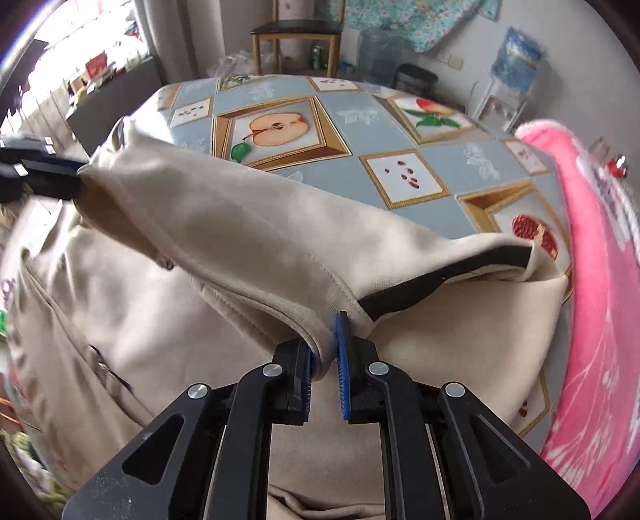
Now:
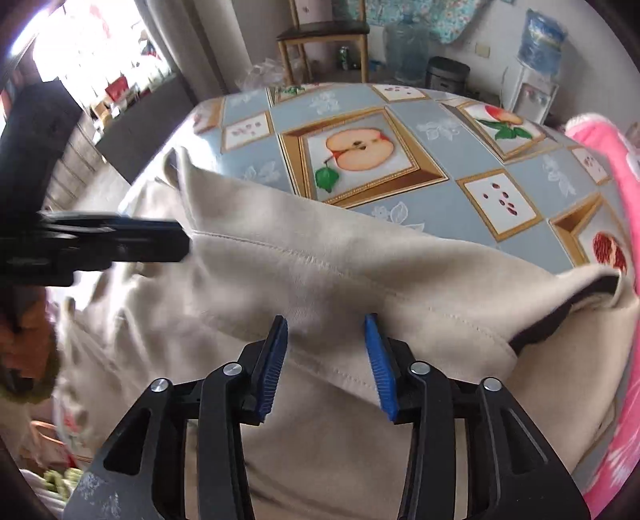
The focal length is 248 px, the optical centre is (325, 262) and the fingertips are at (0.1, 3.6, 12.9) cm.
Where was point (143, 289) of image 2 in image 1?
[80, 236]
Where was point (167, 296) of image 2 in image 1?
[96, 241]
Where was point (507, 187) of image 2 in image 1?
[414, 164]
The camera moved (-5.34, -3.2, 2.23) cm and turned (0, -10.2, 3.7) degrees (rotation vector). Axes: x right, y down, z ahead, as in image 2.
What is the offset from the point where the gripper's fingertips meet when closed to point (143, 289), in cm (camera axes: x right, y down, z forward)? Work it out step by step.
In image 1: (80, 236)
Lens distortion: too large to triangulate
Depth ≈ 15.7 cm
Right of the camera ≈ -14.6 cm
Down from the camera ≈ 2.1 cm
From the fingertips = (right, down, depth) - fingertips = (-14.6, 2.1, 15.7) - (0.1, 3.6, 12.9) = (-14.7, -1.5, 2.8) cm
Between the fingers? no
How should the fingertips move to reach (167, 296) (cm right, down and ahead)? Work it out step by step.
In image 1: (96, 241)
Lens distortion: too large to triangulate
Depth ≈ 15.8 cm
Right of the camera ≈ -12.0 cm
Down from the camera ≈ 2.6 cm
From the fingertips = (right, down, depth) - fingertips = (-12.0, 2.6, 15.8) - (0.1, 3.6, 12.9) = (-12.1, -1.0, 2.9) cm
Between the fingers? no
